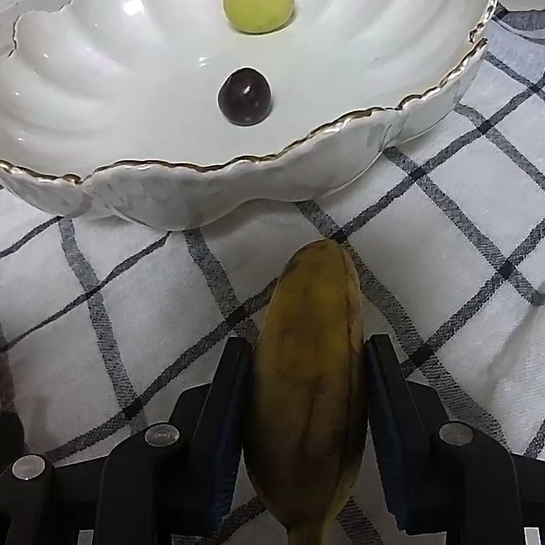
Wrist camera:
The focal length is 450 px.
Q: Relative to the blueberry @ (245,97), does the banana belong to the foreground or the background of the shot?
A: the foreground
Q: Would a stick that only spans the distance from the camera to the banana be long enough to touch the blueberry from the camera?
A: no
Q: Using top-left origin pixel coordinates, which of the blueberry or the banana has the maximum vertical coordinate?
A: the banana
